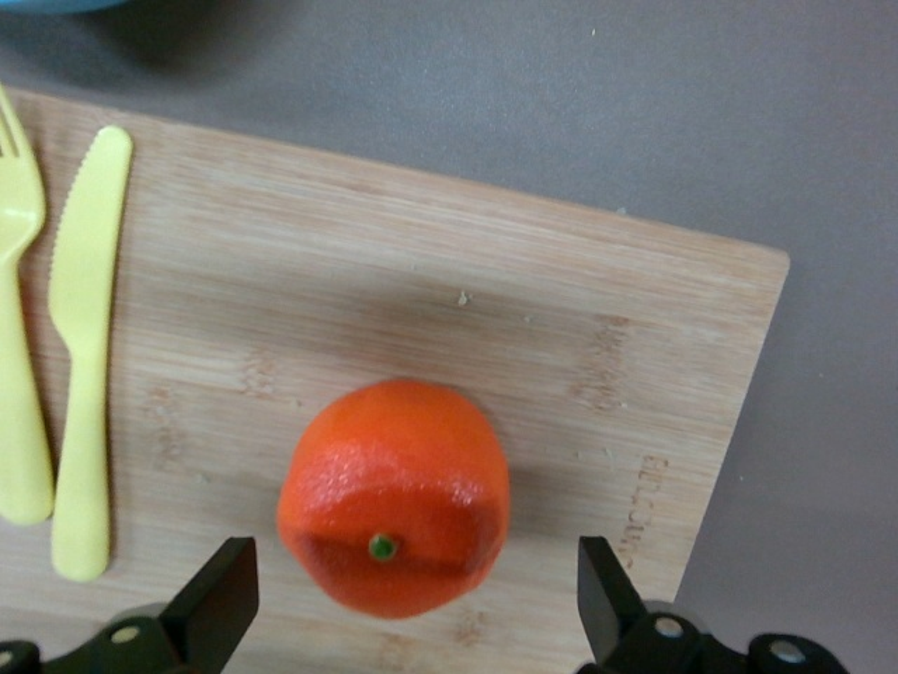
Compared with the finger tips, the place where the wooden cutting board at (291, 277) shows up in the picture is higher.
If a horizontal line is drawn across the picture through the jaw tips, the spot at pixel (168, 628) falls below it.
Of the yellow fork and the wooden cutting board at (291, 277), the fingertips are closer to the wooden cutting board.
